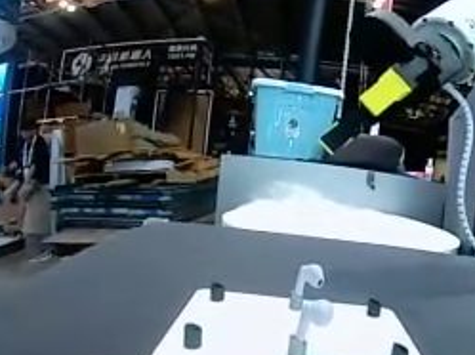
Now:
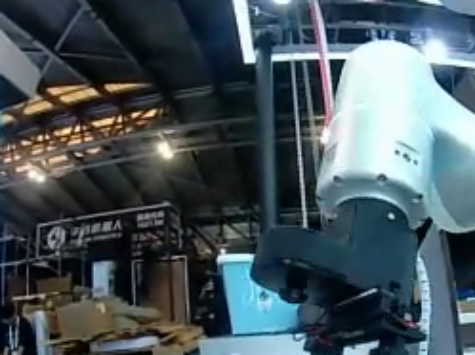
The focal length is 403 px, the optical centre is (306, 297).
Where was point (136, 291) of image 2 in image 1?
[156, 119]
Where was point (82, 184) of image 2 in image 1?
[115, 15]
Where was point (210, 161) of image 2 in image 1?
[254, 5]
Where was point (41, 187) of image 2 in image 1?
[70, 17]
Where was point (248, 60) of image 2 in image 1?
out of view
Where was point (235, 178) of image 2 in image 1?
[277, 25]
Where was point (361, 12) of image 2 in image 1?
out of view
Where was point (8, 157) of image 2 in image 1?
out of view
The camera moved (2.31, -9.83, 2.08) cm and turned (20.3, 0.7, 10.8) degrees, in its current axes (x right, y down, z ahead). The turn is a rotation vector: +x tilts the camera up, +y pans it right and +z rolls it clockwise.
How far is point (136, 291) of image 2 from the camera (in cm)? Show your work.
Same point in image 1: (156, 119)
Lens distortion: too large to triangulate
Depth by eye ≈ 507.0 cm
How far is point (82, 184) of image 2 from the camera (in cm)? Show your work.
Same point in image 1: (115, 15)
Lens distortion: too large to triangulate
Depth by eye ≈ 579.3 cm
